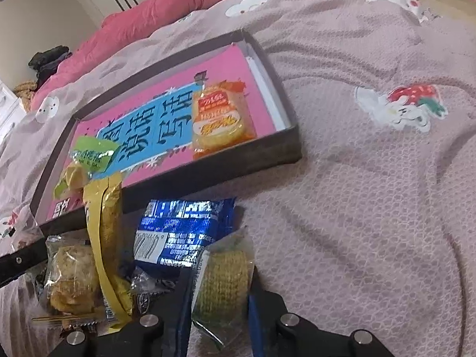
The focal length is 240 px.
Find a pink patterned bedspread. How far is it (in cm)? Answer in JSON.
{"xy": [401, 211], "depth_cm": 10.5}
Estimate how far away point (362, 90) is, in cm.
17.2
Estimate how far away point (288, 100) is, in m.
0.146
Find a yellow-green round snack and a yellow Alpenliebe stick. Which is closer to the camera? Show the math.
Yellow-green round snack: pixel (225, 278), depth ≈ 10.4 cm
Yellow Alpenliebe stick: pixel (105, 234), depth ≈ 14.3 cm
Compare the depths: 10.4 < 14.3
Answer: yellow-green round snack
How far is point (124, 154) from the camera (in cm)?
24.2
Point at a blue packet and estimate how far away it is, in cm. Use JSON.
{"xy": [183, 231], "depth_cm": 14.1}
